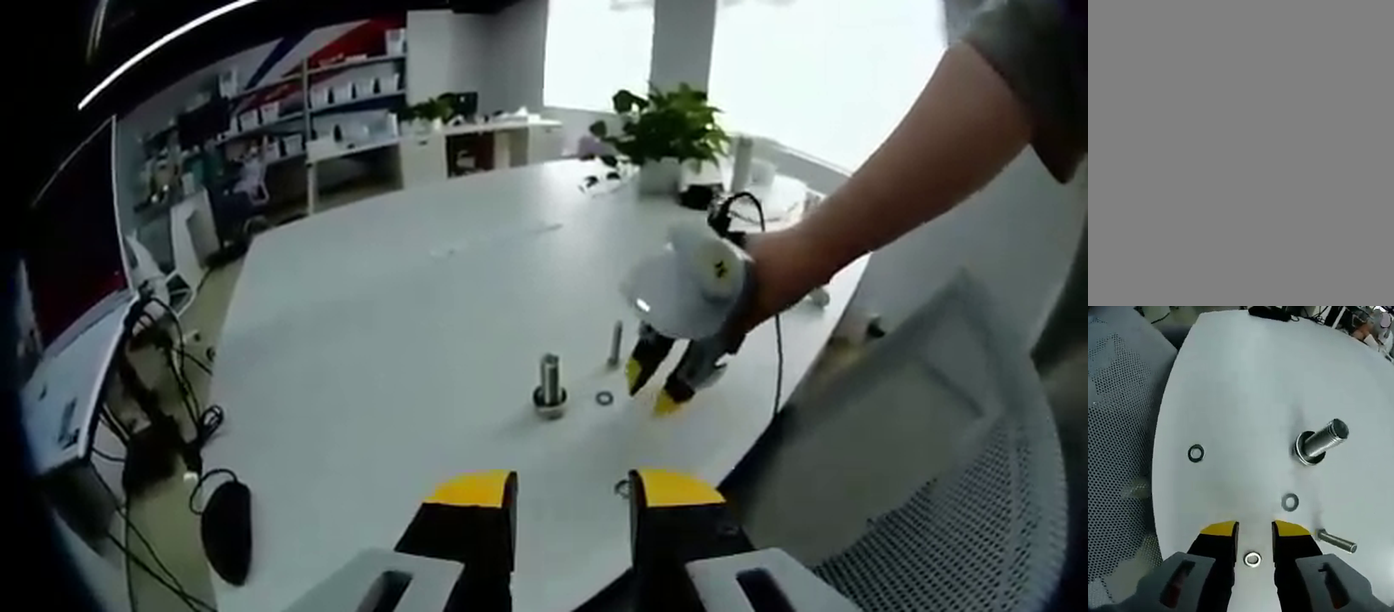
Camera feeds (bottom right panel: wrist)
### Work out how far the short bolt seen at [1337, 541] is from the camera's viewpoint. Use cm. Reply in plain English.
The distance from the camera to the short bolt seen at [1337, 541] is 9.5 cm.

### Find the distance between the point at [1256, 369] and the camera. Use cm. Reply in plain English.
The depth of the point at [1256, 369] is 18.2 cm.

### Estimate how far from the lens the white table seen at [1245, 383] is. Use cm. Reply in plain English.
The distance from the camera to the white table seen at [1245, 383] comes out to 17.5 cm.

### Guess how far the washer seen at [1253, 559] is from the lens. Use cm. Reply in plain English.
The washer seen at [1253, 559] sits 12.8 cm from the camera.

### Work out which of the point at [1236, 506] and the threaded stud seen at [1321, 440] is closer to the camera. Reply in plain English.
Out of the point at [1236, 506] and the threaded stud seen at [1321, 440], closest to the camera is the threaded stud seen at [1321, 440].

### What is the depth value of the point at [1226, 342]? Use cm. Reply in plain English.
Looking through the camera, the point at [1226, 342] is about 19.8 cm away.

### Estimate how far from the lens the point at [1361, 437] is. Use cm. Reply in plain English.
The point at [1361, 437] lies at roughly 16.7 cm from the camera.

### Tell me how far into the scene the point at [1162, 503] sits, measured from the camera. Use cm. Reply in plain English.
From where the picture was taken, the point at [1162, 503] is about 13.7 cm away.

